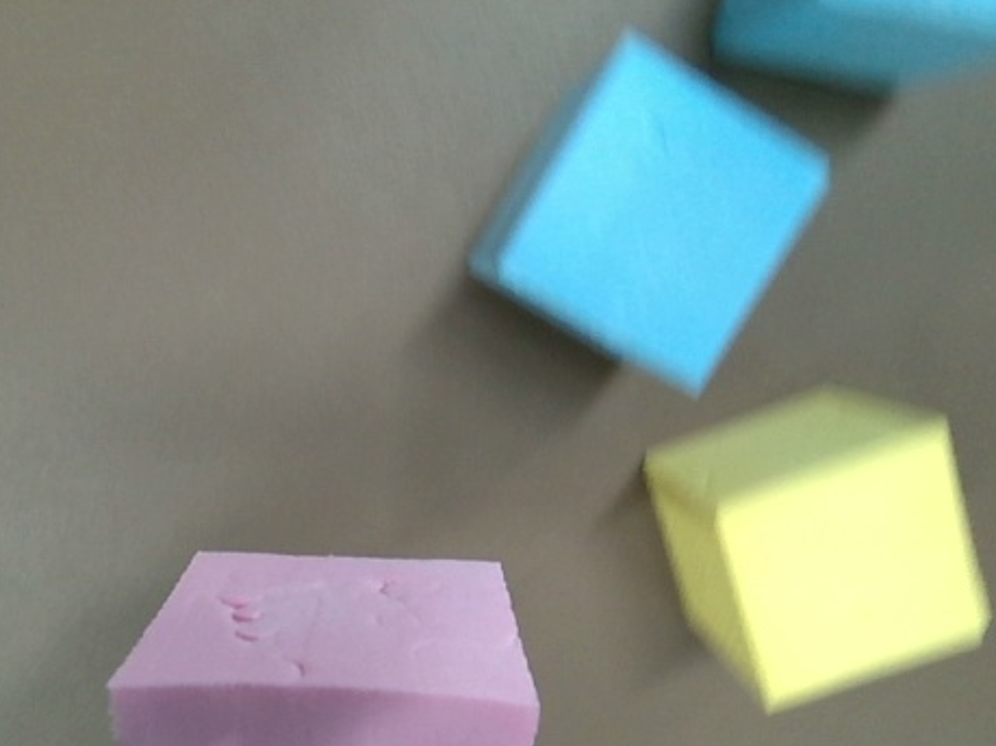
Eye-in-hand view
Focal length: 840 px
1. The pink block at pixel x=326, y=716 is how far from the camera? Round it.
Roughly 12 cm.
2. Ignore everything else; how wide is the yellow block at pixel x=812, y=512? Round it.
It measures about 8 cm.
